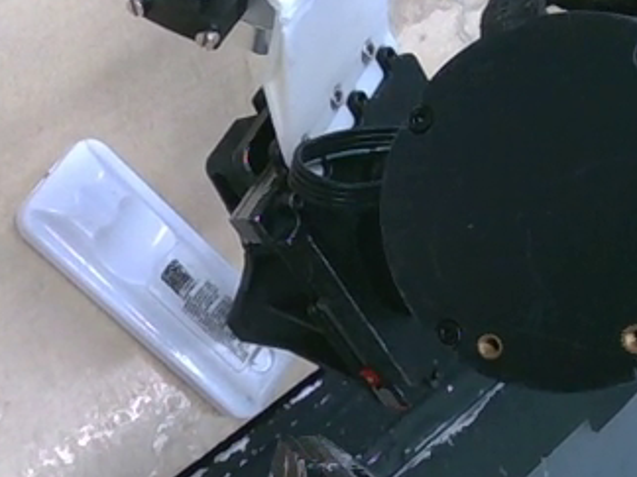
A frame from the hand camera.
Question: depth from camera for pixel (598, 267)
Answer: 13.5 centimetres.

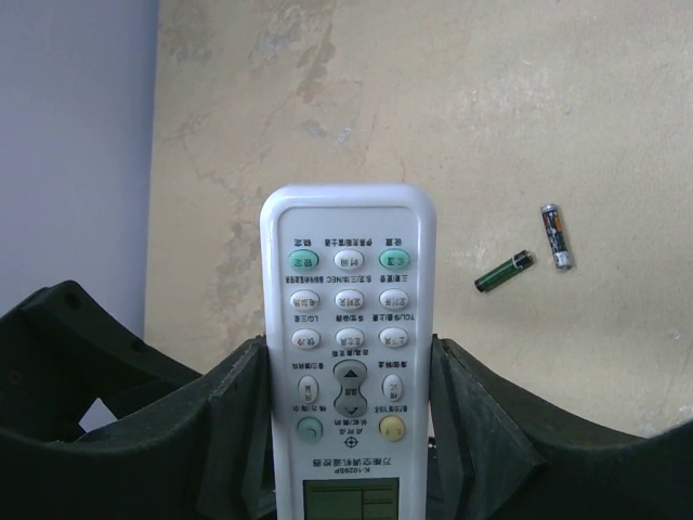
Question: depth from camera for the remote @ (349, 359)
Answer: 13.4 centimetres.

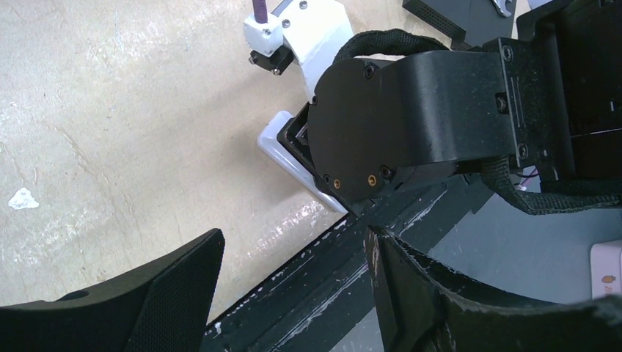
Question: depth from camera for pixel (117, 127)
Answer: 27.7 centimetres.

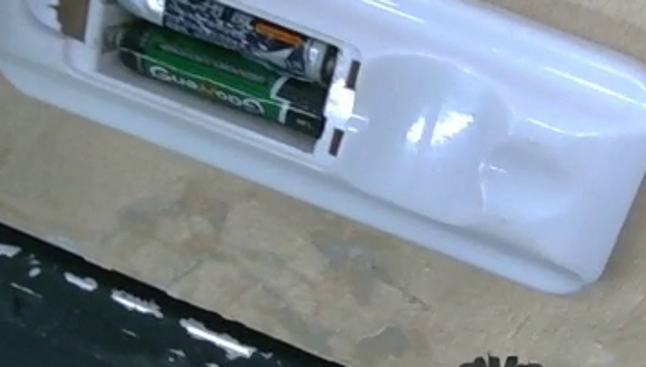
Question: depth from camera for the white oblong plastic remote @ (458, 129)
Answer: 14.2 centimetres.

